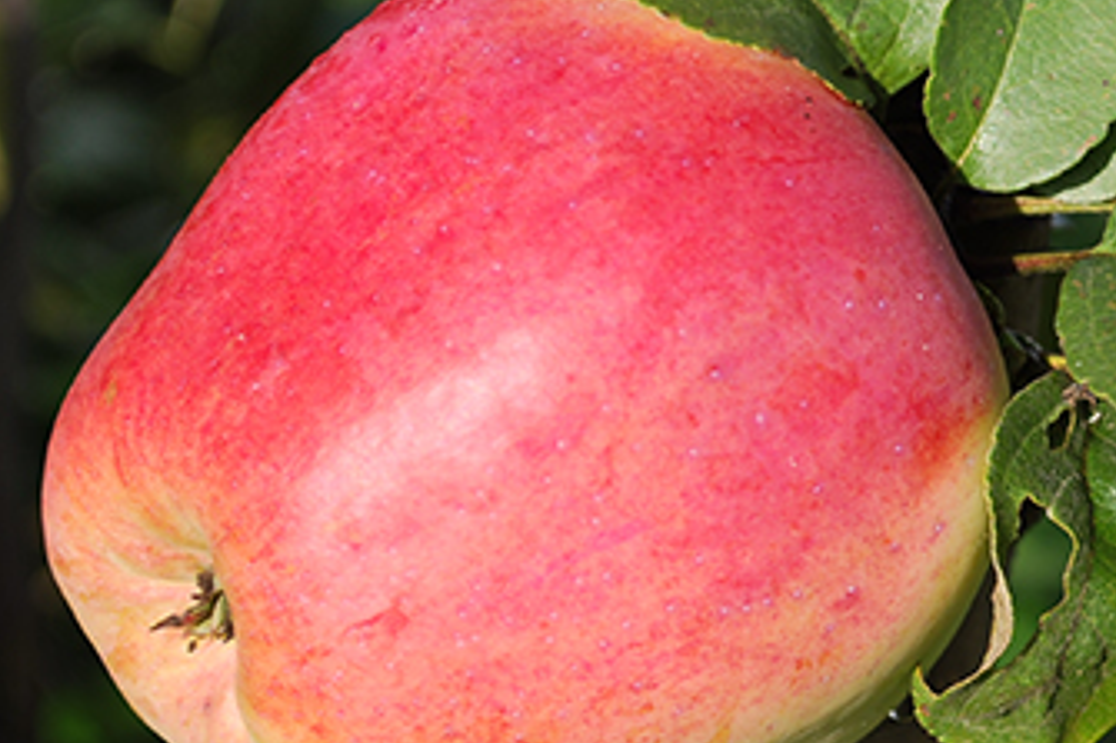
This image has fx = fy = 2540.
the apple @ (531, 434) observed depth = 0.199 m
